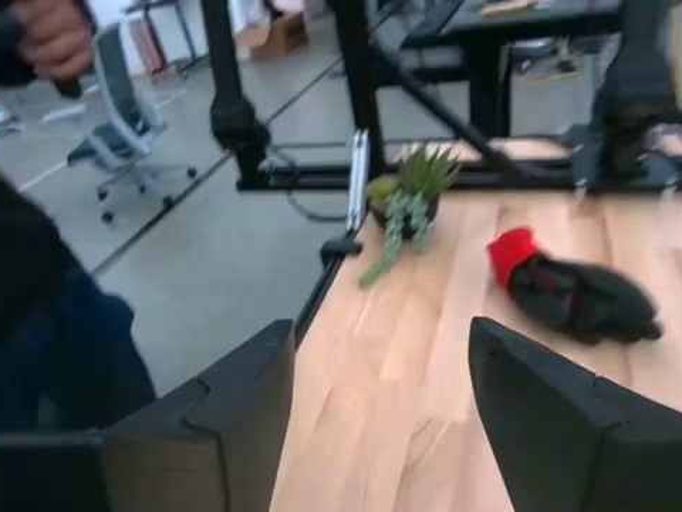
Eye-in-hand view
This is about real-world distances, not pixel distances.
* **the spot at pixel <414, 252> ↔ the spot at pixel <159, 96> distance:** 5380 mm.
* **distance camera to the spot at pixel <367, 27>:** 629 mm.
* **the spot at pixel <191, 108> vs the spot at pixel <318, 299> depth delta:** 4120 mm.
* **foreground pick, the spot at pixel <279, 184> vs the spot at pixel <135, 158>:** The spot at pixel <279, 184>.
